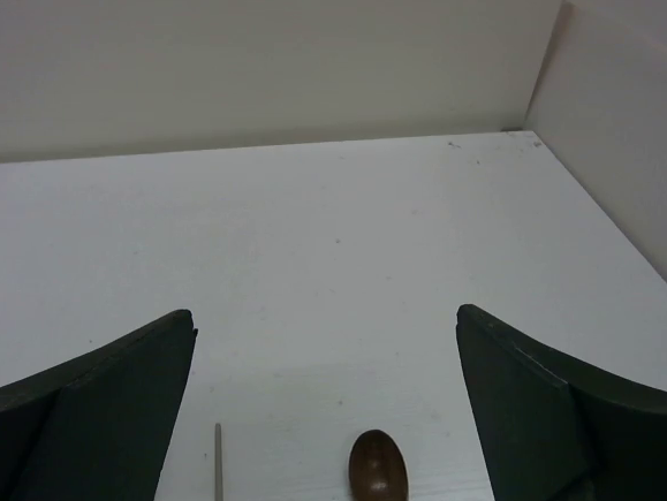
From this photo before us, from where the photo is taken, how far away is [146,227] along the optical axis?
0.416m

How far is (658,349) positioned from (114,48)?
53.4 centimetres

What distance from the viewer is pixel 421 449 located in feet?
0.877

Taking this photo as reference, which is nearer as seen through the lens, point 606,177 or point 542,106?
point 606,177

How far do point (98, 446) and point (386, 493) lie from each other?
184mm

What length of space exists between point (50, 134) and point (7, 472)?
20.44 inches

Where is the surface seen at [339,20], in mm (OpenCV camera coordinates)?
(6, -229, 455)

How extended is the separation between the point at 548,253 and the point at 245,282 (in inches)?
10.25

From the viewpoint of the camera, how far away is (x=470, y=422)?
0.280 meters

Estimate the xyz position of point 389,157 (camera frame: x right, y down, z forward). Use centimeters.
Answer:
(6.3, -10.3, 50.6)

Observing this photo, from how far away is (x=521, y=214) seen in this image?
1.421 feet

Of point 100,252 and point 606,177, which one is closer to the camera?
point 100,252

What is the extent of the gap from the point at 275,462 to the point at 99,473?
0.189 m

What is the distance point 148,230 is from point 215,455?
0.225 metres

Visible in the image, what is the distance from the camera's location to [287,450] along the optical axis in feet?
0.877

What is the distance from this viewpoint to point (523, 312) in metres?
0.344

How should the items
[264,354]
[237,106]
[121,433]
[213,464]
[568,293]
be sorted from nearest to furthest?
1. [121,433]
2. [213,464]
3. [264,354]
4. [568,293]
5. [237,106]

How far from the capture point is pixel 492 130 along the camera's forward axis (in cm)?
57.4

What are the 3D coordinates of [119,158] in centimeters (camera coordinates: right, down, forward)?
(-23.4, -10.0, 49.9)

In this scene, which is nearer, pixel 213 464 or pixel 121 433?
pixel 121 433

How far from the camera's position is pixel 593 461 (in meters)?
0.068

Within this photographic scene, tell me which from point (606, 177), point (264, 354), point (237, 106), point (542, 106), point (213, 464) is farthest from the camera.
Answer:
point (542, 106)

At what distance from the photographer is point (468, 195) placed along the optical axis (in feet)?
1.492
